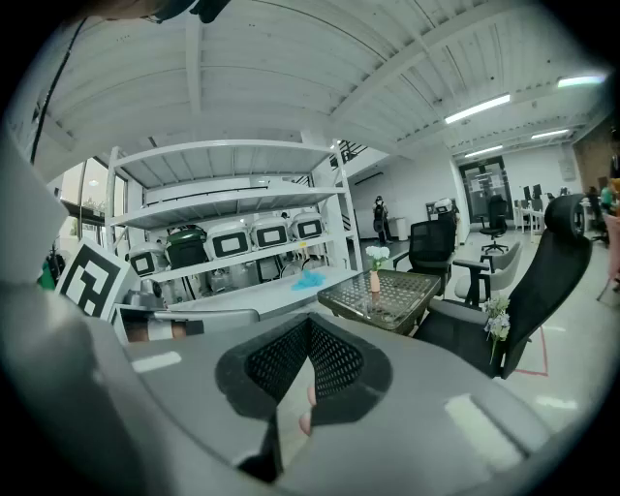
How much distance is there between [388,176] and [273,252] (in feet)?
15.93

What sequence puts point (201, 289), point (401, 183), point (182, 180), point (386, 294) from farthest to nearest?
point (401, 183) → point (201, 289) → point (182, 180) → point (386, 294)

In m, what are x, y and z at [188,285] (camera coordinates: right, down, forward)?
(-2.067, 0.708, 1.995)

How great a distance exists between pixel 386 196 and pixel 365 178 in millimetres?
1024

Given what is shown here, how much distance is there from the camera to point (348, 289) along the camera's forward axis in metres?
1.01

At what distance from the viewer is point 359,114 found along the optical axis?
1977 mm

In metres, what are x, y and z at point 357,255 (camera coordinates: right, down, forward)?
(0.469, 0.121, 1.436)

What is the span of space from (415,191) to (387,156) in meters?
1.39

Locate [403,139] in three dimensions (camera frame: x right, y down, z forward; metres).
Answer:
(2.210, -2.482, 2.749)

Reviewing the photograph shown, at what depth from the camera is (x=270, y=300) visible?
3.508 feet

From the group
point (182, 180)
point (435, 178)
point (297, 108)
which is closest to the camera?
point (182, 180)

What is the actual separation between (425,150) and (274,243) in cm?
491.3

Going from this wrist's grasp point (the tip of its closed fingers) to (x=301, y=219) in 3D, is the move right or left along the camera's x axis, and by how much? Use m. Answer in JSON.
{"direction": "left", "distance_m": 0.083}

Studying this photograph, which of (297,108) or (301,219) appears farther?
(297,108)

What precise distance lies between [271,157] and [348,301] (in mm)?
1395

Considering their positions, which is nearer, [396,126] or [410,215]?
[396,126]

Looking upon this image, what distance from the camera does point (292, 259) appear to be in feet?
15.49

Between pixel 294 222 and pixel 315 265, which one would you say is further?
pixel 315 265

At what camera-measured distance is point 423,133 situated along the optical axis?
2.29 m

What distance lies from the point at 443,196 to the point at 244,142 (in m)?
4.73

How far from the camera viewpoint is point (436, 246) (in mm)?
1269

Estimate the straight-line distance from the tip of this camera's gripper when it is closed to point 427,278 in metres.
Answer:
1.10

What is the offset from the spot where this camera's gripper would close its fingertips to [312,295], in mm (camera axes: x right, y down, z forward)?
(15, 338, 944)

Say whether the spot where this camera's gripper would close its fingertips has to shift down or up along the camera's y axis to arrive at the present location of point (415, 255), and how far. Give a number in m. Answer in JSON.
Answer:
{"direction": "down", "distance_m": 0.085}

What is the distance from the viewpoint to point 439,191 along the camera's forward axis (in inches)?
125.88

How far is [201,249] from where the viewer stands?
0.92 metres

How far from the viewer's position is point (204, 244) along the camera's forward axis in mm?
883
